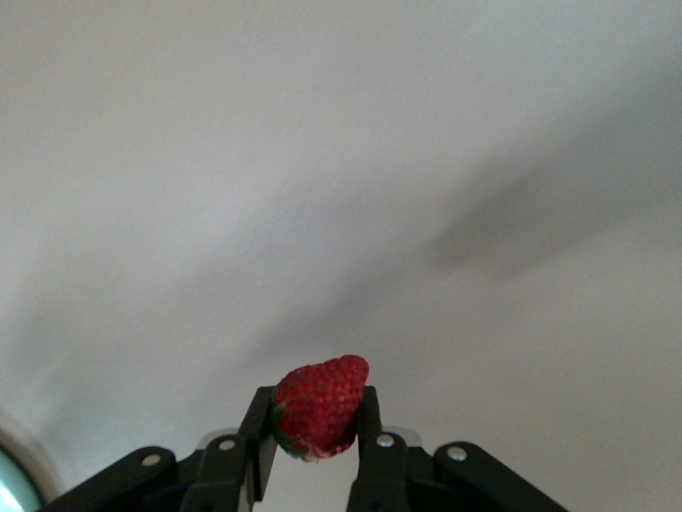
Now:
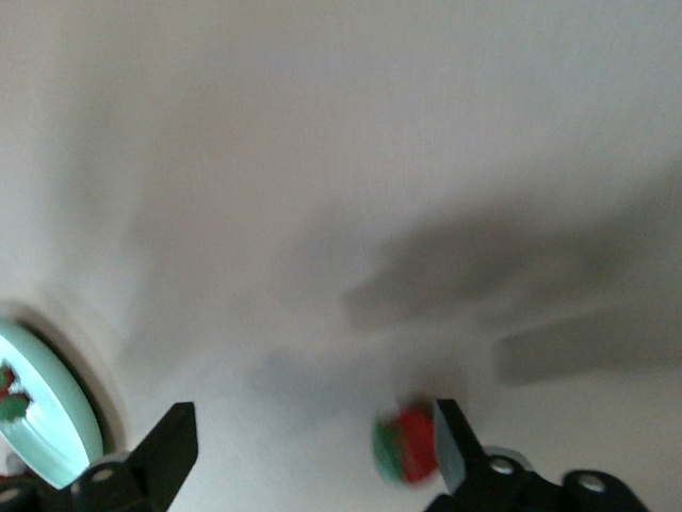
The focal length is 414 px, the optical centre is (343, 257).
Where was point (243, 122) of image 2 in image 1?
[169, 353]
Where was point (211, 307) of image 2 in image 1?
[145, 435]
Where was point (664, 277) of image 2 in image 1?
[356, 452]
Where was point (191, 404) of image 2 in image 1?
on the gripper
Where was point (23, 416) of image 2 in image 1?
out of view
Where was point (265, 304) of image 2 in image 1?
[181, 438]
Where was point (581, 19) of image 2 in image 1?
[316, 361]
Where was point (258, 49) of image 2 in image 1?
[178, 326]
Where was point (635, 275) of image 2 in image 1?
[347, 450]
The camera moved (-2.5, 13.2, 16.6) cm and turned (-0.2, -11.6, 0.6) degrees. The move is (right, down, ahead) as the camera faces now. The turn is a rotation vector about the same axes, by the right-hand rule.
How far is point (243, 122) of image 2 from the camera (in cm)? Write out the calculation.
Same point in image 1: (169, 353)
Lens distortion: small
With the camera's turn undone = (169, 353) rotated by (0.2, 11.6, -0.6) degrees = (262, 347)
Disparity in y = 347 − 122 = 225 px
Pixels from centre = 347 − 257 = 90 px
Depth = (focal length × move down − pixels from centre × move ahead) ÷ disparity = (414 × 13.2 − 90 × 16.6) ÷ 225 = (5464.8 − 1494) ÷ 225 = 3970.8 ÷ 225 = 17.6 cm
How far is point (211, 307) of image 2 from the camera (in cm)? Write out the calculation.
Same point in image 1: (145, 435)
Lens distortion: small
With the camera's turn undone = (145, 435) rotated by (0.2, 11.6, -0.6) degrees = (242, 422)
Disparity in y = 422 − 307 = 115 px
Pixels from centre = 422 − 257 = 165 px
Depth = (focal length × move down − pixels from centre × move ahead) ÷ disparity = (414 × 13.2 − 165 × 16.6) ÷ 115 = (5464.8 − 2739) ÷ 115 = 2725.8 ÷ 115 = 23.7 cm
